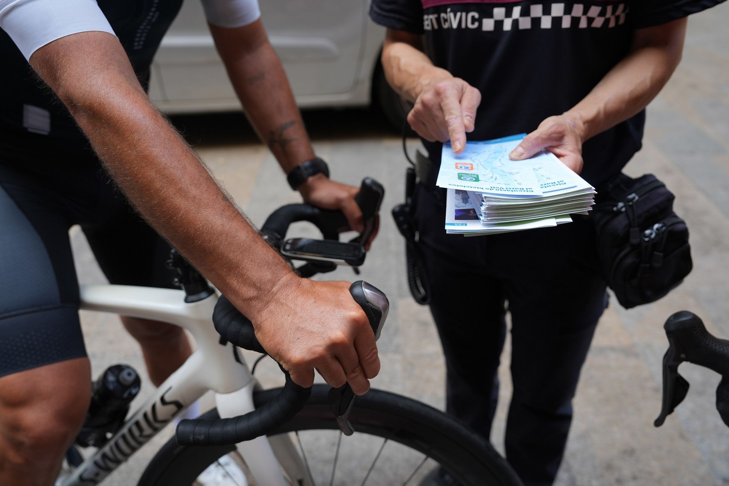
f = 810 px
physical length of the black belt pouch at pixel (640, 239): 165 mm.
the black wristband at pixel (306, 172) measured width: 22 mm.
proximity winner the black wristband at pixel (306, 172) vs the brake lever at pixel (376, 321): The brake lever.
